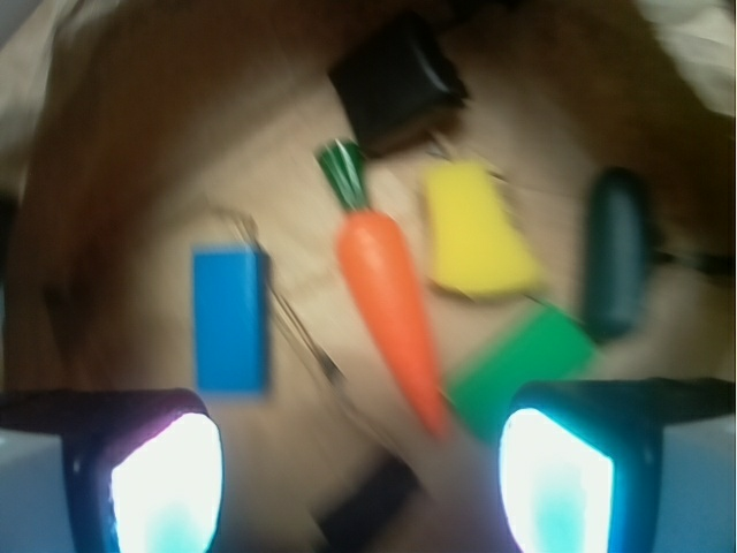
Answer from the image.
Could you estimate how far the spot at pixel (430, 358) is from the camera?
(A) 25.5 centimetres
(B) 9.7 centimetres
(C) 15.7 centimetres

(C)

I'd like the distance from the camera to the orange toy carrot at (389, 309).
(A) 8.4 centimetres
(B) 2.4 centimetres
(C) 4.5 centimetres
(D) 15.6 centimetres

(D)

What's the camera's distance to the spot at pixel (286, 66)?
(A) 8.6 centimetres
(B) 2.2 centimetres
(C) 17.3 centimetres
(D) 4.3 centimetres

(C)

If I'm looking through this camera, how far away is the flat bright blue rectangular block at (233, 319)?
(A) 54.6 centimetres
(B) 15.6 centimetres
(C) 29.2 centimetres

(B)

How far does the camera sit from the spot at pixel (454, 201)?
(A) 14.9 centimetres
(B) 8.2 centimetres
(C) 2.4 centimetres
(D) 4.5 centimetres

(A)

